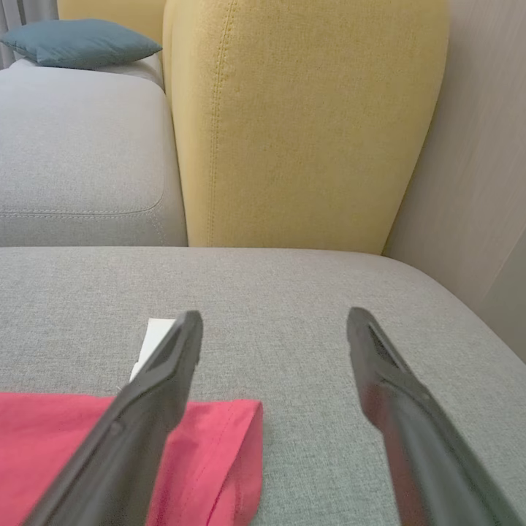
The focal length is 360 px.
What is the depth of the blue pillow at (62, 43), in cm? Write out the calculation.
Actual span: about 56.5 cm
Opposite edges: (5, 43), (158, 43)
Apparent span = 158 - 5 = 153 px
Distance from the camera = focal length * actual span / apparent span = 360 * 56.5 / 153 = 132.9 cm
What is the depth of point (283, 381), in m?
0.239
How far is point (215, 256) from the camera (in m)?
0.378
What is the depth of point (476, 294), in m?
0.437
